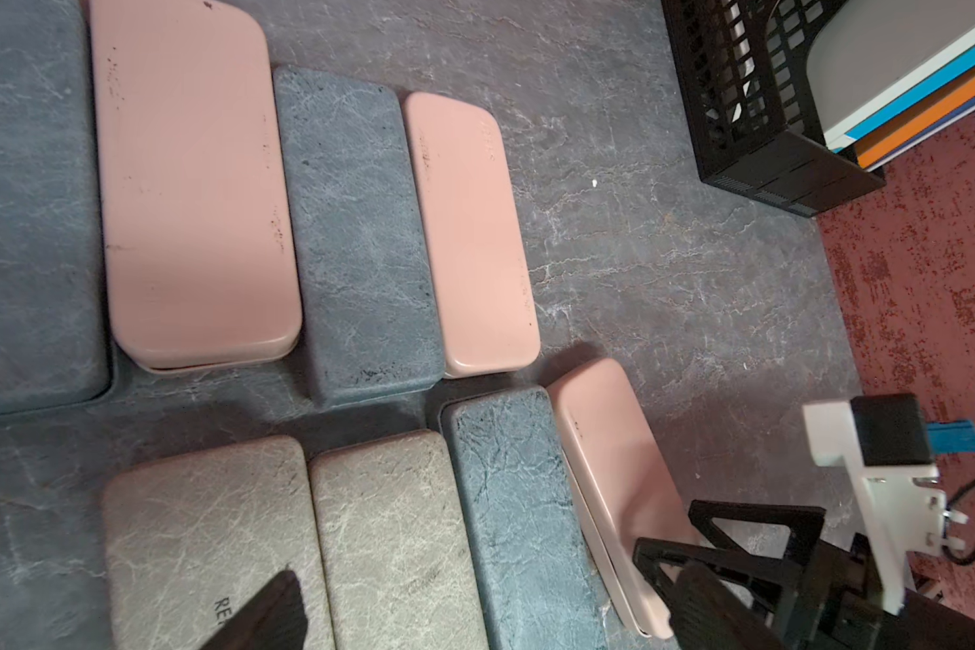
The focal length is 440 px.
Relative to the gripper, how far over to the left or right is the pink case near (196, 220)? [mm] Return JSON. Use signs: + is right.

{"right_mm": -124}

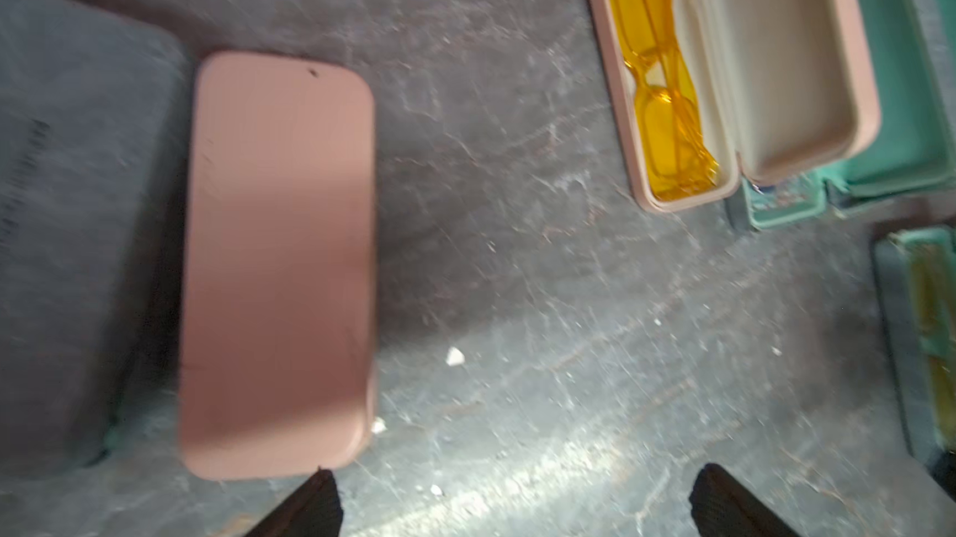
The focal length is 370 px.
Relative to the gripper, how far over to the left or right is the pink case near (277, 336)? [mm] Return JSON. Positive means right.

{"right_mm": -97}

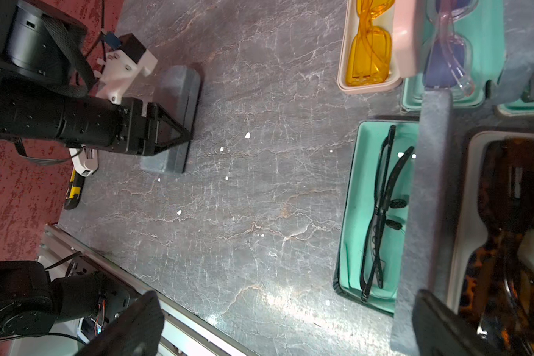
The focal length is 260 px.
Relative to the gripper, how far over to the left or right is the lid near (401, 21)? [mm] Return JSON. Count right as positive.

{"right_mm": 85}

